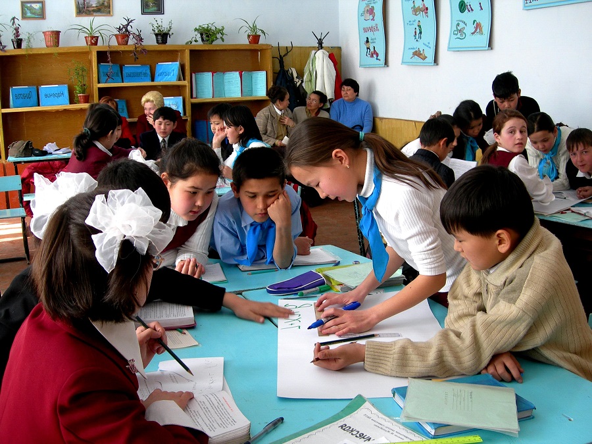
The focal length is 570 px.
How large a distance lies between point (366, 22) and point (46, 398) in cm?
663

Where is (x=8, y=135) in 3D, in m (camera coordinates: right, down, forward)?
(-3.17, -0.95, 6.26)

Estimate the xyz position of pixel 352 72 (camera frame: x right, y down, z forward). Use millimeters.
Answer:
(735, -1959, 7414)

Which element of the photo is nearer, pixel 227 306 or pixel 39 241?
pixel 39 241

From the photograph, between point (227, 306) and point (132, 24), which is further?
point (132, 24)

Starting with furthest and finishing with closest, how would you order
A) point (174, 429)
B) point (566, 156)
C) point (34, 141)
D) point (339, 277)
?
1. point (34, 141)
2. point (566, 156)
3. point (339, 277)
4. point (174, 429)

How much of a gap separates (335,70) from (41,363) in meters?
6.71

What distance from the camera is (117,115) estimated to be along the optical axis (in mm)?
4000

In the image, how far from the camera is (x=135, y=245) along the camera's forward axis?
89 centimetres

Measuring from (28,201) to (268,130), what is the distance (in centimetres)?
291

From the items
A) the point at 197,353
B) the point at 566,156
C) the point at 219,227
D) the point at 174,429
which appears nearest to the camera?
the point at 174,429

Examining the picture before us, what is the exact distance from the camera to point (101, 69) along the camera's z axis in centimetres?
631

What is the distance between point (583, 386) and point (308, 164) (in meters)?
0.85

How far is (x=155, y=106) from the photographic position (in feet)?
18.9

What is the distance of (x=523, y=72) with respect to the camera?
15.0ft

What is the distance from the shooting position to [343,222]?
5652 mm

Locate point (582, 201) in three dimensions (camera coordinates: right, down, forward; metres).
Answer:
(1.58, -0.11, 3.12)

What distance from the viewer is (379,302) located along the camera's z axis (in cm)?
165

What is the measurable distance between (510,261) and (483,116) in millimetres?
3441

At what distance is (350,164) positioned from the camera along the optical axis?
5.20 feet

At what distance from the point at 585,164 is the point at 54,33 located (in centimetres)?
535

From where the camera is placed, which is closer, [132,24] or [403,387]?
[403,387]

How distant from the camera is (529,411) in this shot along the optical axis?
41.4 inches
